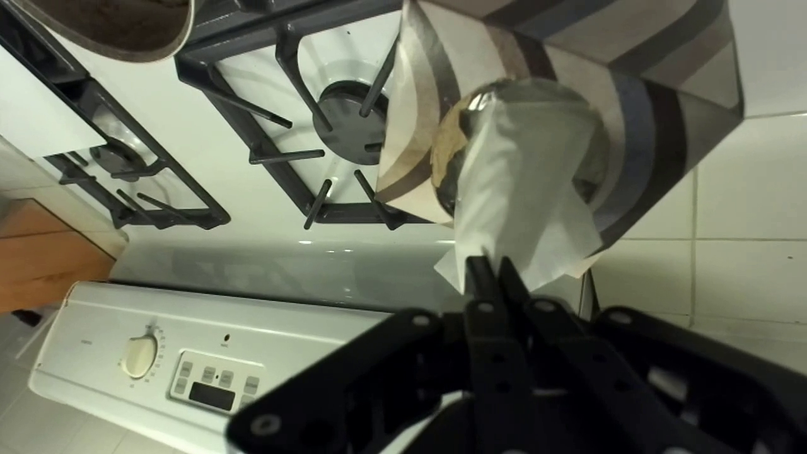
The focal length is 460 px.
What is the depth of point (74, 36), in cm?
30.9
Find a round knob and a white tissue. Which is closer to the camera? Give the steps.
Round knob: pixel (141, 345), depth ≈ 56.1 cm
White tissue: pixel (522, 213), depth ≈ 16.0 cm
Compare the depths: 16.0 < 56.1
Closer to the camera: white tissue
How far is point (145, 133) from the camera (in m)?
0.533
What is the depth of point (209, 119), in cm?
47.5
